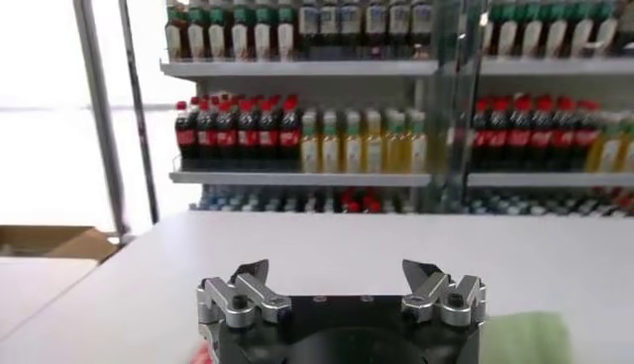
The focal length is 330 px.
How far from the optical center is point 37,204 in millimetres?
1975

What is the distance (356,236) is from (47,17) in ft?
6.92

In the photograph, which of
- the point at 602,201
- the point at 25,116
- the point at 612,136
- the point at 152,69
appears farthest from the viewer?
the point at 25,116

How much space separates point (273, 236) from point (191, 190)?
1445 mm

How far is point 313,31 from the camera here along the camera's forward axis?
103.1 cm

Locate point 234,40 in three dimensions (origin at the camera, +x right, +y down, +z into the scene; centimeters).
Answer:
(-26.5, -47.1, 104.1)

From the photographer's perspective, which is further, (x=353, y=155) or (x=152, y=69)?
(x=152, y=69)

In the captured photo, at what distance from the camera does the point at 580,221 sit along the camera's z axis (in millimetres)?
548

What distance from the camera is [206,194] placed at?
1.34 m

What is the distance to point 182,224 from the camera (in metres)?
0.54

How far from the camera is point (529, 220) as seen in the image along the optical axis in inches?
21.64

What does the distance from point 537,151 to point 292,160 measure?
81.2 cm

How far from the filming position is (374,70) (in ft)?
3.33

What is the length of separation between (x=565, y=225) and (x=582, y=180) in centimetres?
71.2

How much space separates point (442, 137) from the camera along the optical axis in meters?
1.01

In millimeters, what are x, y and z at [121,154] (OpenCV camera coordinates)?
(-1123, -186, 1864)

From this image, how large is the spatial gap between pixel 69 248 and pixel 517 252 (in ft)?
6.19

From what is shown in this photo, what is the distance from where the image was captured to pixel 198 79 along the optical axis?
136.5cm

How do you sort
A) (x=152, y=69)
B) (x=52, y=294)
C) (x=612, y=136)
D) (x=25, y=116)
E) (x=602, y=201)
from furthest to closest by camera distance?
(x=25, y=116)
(x=152, y=69)
(x=602, y=201)
(x=612, y=136)
(x=52, y=294)

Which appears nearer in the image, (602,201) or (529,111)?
(529,111)

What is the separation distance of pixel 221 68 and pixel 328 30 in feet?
1.19

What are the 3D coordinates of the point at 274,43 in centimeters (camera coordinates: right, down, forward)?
(-13.5, -46.4, 104.8)

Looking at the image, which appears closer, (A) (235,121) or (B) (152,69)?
(A) (235,121)
